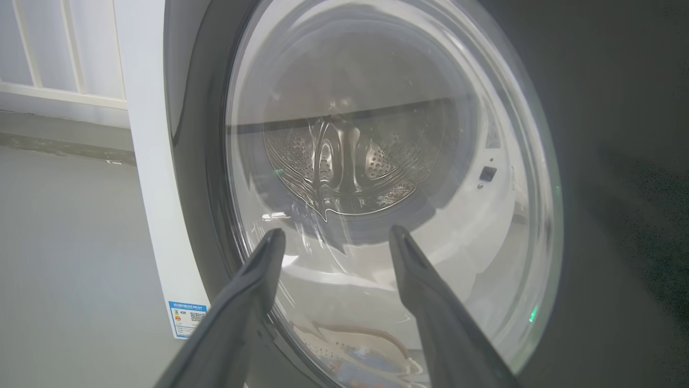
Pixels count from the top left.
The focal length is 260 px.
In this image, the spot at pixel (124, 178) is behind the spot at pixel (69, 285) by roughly 432 millimeters.
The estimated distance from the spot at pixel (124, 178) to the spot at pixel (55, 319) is 648 millimeters.
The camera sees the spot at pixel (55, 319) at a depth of 509 millimeters.
